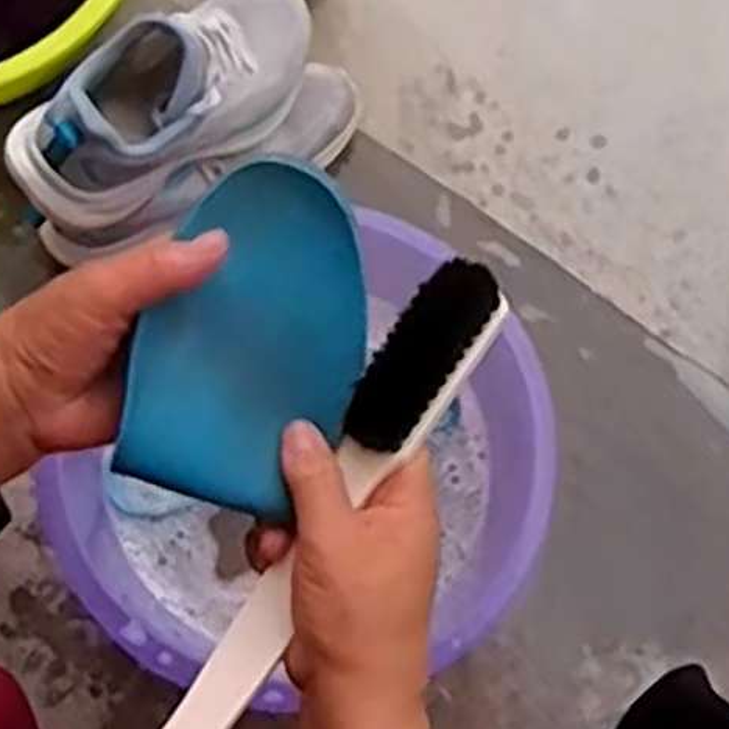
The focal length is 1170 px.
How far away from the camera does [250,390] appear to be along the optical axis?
447mm

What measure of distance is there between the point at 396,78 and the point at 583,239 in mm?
298

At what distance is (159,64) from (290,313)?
46.0 centimetres

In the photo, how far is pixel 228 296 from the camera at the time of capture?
0.442m

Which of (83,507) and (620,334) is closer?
(83,507)

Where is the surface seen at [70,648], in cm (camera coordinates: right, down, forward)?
(-21.4, 20.6, 86.0)

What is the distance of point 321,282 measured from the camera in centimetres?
45.0

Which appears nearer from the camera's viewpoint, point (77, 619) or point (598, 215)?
point (77, 619)

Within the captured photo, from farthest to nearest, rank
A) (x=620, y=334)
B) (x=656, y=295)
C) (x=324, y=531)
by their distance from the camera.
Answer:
(x=656, y=295), (x=620, y=334), (x=324, y=531)

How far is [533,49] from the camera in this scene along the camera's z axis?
4.772ft

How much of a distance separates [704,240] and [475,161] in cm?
28.0

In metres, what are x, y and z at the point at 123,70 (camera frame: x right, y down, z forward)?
(-0.176, -0.215, 0.840)

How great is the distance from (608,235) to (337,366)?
969 millimetres

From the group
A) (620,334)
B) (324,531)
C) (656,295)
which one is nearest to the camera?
(324,531)

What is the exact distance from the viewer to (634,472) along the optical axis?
0.919 metres

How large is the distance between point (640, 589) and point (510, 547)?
172 mm

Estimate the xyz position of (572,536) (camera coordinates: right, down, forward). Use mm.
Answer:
(158, 130, 913)

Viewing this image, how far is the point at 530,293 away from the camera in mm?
961

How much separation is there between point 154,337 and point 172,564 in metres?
0.440

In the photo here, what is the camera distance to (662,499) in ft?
2.991

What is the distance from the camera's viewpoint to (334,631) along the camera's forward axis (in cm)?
41.8

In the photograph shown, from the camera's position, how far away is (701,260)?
1.362 meters

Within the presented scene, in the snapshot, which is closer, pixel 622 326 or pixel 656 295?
pixel 622 326
